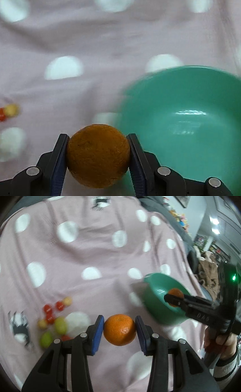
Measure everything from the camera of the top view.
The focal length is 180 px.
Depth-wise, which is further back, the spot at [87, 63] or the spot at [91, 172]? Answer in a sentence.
Of the spot at [87, 63] and the spot at [91, 172], the more distant from the viewpoint is the spot at [87, 63].

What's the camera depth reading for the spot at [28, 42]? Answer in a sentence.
The spot at [28, 42] appears at a camera distance of 0.311 meters.

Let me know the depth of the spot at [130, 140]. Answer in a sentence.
The camera's distance to the spot at [130, 140] comes out to 0.114 meters.

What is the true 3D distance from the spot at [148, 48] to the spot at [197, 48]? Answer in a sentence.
A string stretched from the spot at [148, 48] to the spot at [197, 48] would measure 0.107 meters.

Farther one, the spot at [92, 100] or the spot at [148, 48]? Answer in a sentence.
Between the spot at [92, 100] and the spot at [148, 48], the object deeper in the scene is the spot at [148, 48].

